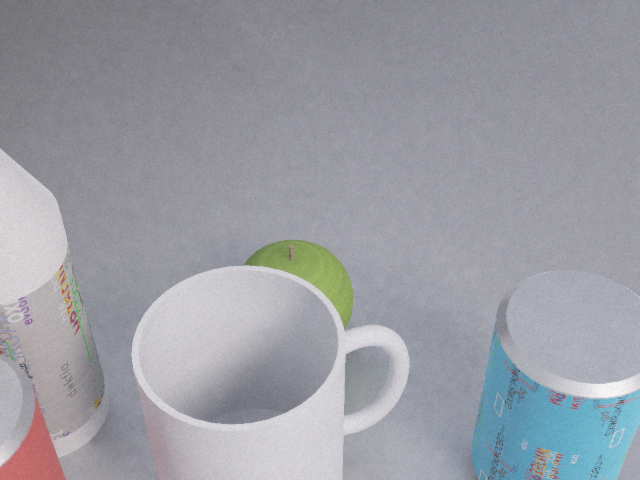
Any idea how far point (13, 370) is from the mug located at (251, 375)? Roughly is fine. Approximately 0.13 meters.
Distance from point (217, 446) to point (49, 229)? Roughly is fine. Looks like 0.12 meters.
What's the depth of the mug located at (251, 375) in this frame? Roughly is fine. The depth is 0.48 meters.
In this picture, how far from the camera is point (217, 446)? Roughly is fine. 0.38 meters, roughly.
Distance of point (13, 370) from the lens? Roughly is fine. Around 0.39 meters.
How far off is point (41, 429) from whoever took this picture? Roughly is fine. That's 0.39 meters.
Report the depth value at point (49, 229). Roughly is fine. Looks like 0.41 meters.
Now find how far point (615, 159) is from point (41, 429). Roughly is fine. Around 0.45 meters.
